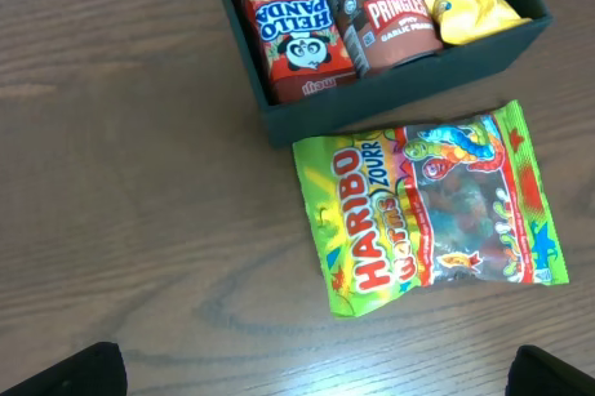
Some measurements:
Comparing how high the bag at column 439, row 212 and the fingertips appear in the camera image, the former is higher.
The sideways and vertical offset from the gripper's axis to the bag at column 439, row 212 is 9.0 centimetres to the right and 5.6 centimetres down.
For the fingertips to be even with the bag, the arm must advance 20.0 centimetres.
